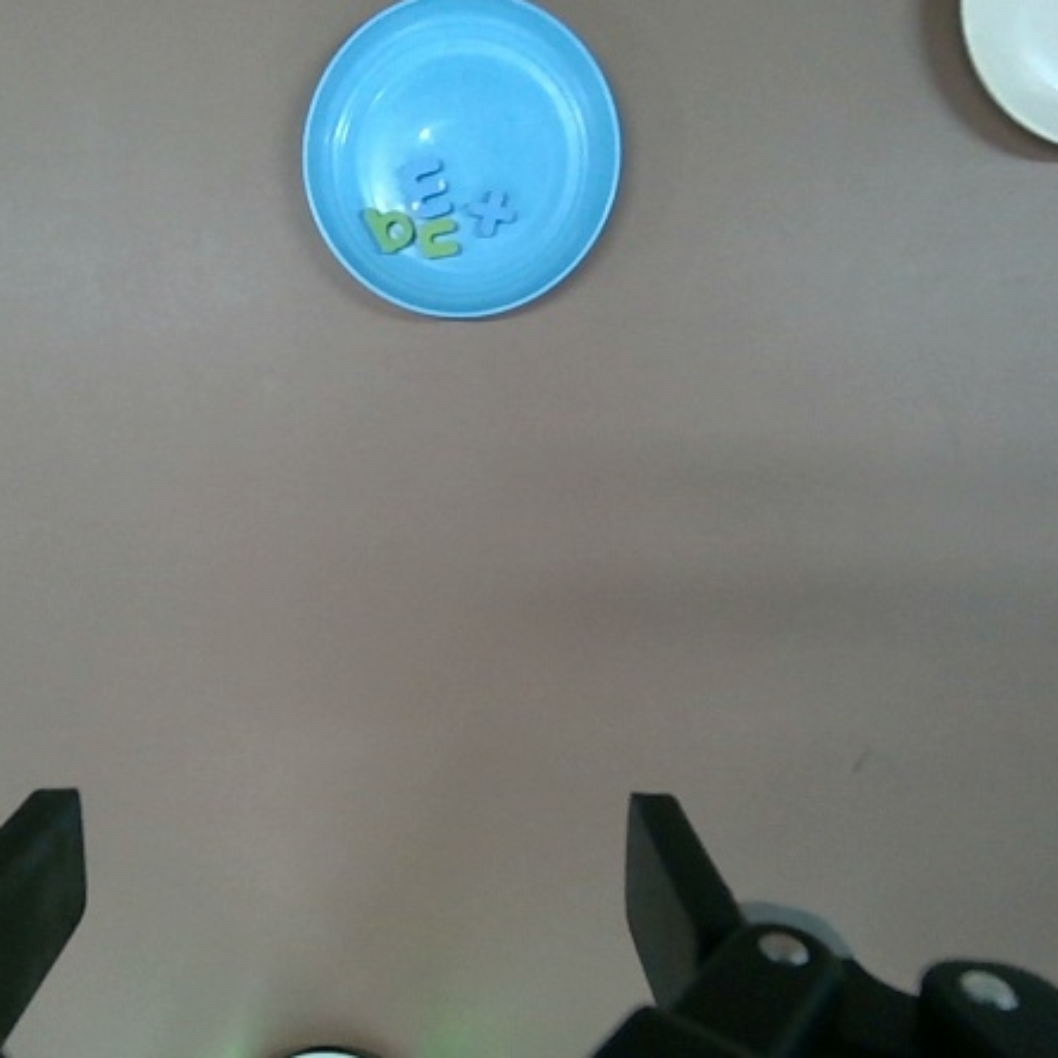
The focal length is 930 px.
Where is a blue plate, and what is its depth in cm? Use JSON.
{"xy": [461, 129], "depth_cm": 59.5}
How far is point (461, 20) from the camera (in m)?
0.577
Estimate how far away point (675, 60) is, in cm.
58.9
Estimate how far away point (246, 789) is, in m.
0.680
